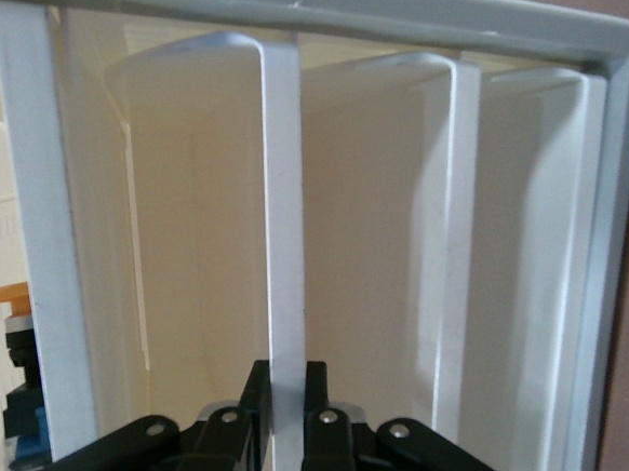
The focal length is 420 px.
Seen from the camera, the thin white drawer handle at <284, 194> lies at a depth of 129 millimeters.
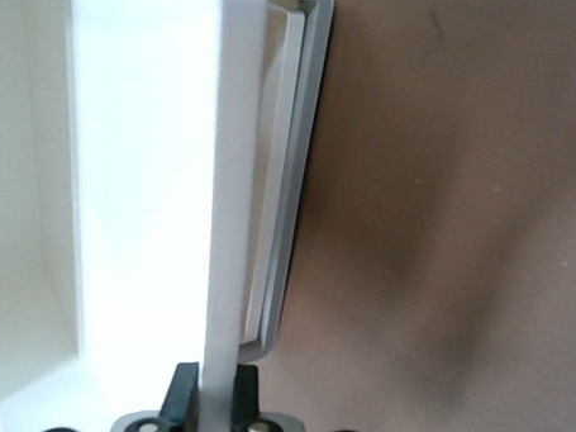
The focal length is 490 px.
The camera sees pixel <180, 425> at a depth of 121 millimeters.
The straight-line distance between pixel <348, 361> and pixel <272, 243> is 98 millimeters.
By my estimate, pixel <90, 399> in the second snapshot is 309 millimeters from the camera.
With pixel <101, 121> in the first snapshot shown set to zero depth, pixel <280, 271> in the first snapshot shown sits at -26 millimeters.
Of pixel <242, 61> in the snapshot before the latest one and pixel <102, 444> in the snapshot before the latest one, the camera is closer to pixel <102, 444> in the snapshot before the latest one.
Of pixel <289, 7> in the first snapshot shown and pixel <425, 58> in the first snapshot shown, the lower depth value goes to pixel <289, 7> in the first snapshot shown.
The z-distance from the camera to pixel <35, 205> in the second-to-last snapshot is 106 millimeters.
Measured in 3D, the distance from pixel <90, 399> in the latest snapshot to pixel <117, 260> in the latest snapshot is 118 millimeters.
